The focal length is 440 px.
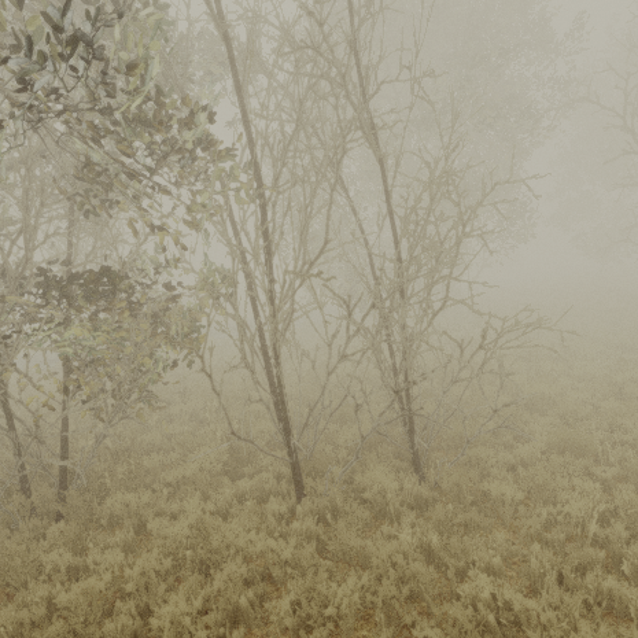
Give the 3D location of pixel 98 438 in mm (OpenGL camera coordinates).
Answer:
(-3529, -1907, -6559)

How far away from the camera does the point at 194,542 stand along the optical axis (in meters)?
5.32

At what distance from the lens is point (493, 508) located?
6.20 metres

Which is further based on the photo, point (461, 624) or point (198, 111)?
point (198, 111)

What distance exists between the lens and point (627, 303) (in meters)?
19.9

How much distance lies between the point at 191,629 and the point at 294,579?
1.21 metres

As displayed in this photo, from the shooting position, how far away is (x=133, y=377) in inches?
283

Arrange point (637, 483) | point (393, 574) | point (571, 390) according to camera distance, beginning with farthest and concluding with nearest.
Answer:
1. point (571, 390)
2. point (637, 483)
3. point (393, 574)

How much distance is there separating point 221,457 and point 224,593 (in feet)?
10.9

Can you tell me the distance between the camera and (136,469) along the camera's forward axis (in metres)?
7.33

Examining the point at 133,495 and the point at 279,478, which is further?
the point at 279,478

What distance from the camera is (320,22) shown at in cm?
550

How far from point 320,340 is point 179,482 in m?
12.0

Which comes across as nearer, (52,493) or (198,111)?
(198,111)

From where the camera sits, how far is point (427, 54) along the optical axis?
65.3 feet

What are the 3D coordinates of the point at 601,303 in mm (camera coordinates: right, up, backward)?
(11823, 563, -20120)

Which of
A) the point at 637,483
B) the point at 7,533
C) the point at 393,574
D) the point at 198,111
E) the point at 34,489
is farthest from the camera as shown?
the point at 34,489

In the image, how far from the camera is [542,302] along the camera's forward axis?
23.4 m

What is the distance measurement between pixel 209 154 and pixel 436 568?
23.0 feet

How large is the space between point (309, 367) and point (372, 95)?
31.6ft

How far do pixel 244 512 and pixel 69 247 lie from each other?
532 cm

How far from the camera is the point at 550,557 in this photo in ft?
15.8

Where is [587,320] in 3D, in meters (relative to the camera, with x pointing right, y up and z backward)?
(10.00, -0.12, -17.81)
